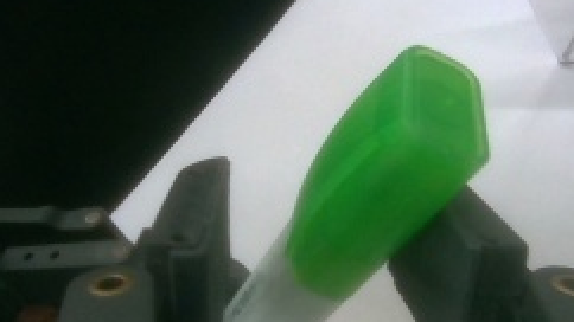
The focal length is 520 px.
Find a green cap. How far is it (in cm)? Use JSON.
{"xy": [404, 152], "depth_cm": 7.1}
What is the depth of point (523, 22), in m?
0.295
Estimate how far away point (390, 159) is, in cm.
7.2
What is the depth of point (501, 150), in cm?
24.2
